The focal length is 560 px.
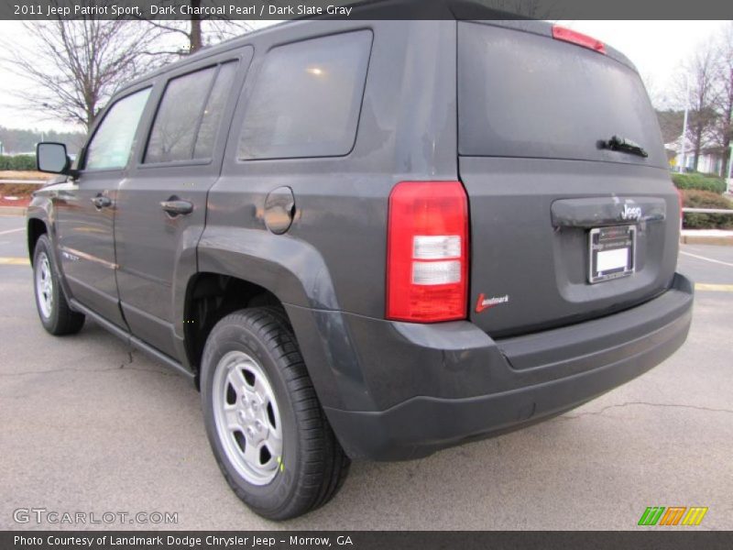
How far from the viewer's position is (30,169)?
24.4 m

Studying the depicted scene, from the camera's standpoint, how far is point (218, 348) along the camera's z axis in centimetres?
235

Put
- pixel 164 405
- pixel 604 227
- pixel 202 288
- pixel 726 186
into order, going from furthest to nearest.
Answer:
pixel 726 186 → pixel 164 405 → pixel 202 288 → pixel 604 227

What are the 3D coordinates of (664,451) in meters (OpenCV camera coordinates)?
(1.52, 0.90, 2.85)

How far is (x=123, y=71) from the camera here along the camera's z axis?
1457cm

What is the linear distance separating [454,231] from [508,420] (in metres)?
0.64

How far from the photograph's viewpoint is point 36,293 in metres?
4.80

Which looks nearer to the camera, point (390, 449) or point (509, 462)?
point (390, 449)

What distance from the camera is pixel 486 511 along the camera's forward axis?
92.4 inches

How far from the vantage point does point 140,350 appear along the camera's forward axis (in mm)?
3146

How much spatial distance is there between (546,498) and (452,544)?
21.6 inches

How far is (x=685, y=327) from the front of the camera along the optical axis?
2.57 meters

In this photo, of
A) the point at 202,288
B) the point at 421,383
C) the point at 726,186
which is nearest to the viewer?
the point at 421,383

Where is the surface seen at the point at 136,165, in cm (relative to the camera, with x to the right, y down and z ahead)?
(-128, -61, 311)

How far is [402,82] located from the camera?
1.76m

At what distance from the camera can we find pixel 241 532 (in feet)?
7.18

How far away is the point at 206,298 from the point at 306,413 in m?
0.91

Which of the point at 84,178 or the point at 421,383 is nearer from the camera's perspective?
the point at 421,383

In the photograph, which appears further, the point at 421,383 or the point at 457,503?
the point at 457,503

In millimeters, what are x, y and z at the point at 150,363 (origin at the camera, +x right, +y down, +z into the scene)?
(-1527, 626, 3955)

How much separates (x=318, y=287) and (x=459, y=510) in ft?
3.97

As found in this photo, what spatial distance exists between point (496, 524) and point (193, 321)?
1.60m

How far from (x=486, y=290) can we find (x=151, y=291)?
6.04 feet
